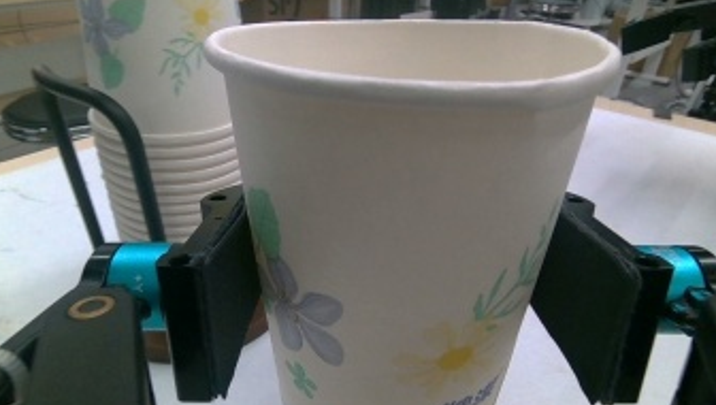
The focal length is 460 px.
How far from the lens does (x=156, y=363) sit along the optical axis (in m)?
0.22

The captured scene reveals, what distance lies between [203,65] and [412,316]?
0.14 m

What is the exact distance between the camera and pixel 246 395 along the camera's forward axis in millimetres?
207

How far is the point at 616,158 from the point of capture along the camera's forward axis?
448 mm

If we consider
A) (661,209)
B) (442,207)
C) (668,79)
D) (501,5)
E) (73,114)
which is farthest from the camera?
(501,5)

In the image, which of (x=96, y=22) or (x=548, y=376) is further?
(x=548, y=376)

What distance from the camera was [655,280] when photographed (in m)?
0.07

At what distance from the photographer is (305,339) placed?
79mm

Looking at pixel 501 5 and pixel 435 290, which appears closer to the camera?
pixel 435 290

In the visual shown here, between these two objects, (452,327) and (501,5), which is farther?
(501,5)

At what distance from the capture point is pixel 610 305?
0.231 ft

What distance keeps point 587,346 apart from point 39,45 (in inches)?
78.56

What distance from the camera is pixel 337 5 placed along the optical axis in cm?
226.1

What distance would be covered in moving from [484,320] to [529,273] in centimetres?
1.1

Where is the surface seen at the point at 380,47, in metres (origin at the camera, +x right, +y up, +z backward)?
(0.005, 0.037, -0.112)

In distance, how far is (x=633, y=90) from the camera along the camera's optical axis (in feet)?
9.22

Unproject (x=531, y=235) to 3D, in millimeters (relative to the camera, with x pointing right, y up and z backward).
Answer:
(26, -5, -70)

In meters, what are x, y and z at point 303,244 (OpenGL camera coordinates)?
(-0.008, -0.006, -0.069)

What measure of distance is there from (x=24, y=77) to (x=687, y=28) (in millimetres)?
1903

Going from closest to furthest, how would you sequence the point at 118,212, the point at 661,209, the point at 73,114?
the point at 118,212 → the point at 661,209 → the point at 73,114

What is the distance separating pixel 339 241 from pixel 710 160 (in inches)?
20.60

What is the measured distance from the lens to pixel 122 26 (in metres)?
0.16

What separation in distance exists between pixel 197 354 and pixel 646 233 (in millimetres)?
356
